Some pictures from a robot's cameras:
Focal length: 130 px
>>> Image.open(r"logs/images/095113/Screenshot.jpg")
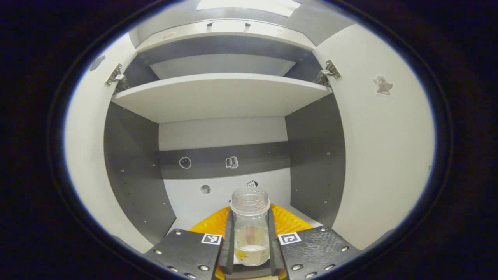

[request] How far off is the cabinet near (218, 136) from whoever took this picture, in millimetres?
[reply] 455 mm
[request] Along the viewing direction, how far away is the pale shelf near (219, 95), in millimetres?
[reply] 264 mm
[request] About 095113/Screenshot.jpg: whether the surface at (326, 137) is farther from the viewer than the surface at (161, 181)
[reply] No
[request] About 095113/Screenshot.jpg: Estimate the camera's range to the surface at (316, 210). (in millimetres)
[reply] 326 mm
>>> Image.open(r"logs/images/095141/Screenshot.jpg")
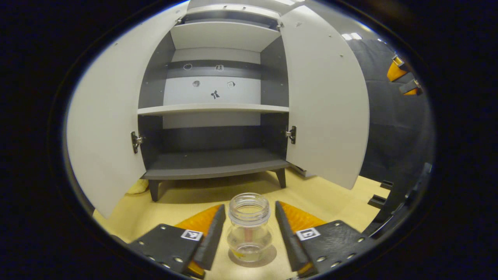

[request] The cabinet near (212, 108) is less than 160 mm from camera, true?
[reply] No
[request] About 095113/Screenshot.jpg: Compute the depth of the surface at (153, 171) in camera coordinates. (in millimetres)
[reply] 333 mm
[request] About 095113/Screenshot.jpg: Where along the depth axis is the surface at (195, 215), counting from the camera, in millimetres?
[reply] 401 mm
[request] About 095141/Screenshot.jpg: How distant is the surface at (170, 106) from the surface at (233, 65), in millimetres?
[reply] 497 mm
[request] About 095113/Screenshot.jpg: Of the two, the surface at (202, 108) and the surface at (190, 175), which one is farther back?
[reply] The surface at (190, 175)
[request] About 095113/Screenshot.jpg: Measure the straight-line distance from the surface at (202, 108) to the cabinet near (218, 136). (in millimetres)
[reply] 153 mm
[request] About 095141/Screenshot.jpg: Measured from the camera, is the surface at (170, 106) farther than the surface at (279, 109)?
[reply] No
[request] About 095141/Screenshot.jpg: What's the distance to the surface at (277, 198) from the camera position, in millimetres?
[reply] 452 mm
